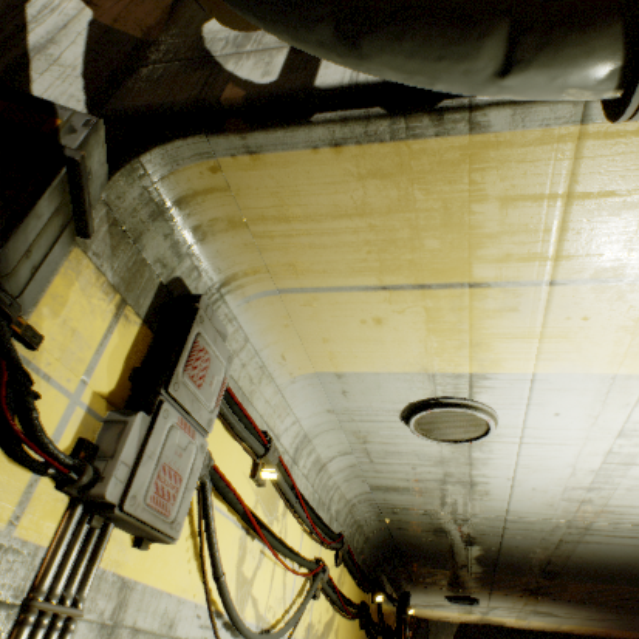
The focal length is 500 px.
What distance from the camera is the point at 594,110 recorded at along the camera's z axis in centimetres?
203

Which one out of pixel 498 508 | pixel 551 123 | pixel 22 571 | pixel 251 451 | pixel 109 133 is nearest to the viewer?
pixel 22 571

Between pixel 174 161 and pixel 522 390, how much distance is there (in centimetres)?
305

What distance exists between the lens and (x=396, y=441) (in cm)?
507

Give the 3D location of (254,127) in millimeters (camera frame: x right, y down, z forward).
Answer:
(-300, -916, 2402)

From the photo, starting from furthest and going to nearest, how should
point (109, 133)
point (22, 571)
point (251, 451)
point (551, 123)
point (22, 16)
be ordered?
1. point (251, 451)
2. point (22, 16)
3. point (109, 133)
4. point (551, 123)
5. point (22, 571)

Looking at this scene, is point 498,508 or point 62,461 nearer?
point 62,461

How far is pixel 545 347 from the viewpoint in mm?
3392

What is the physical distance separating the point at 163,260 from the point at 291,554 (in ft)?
9.52

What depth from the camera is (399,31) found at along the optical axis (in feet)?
4.99

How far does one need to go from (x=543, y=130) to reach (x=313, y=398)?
302 cm

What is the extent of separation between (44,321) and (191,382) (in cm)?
84

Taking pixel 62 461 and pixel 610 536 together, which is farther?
pixel 610 536

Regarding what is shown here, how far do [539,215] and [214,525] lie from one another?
101 inches

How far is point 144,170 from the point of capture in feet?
8.31

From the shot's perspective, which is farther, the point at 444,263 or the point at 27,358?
the point at 444,263

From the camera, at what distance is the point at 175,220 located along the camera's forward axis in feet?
9.12

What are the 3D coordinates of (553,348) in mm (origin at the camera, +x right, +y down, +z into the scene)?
(1667, 208, 3391)

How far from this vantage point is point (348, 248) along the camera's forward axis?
9.65ft

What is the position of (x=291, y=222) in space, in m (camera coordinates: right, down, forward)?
(-0.15, -0.56, 2.85)

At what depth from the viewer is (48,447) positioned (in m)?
2.00

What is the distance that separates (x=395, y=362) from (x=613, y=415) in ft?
6.35

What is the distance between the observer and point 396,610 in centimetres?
1140
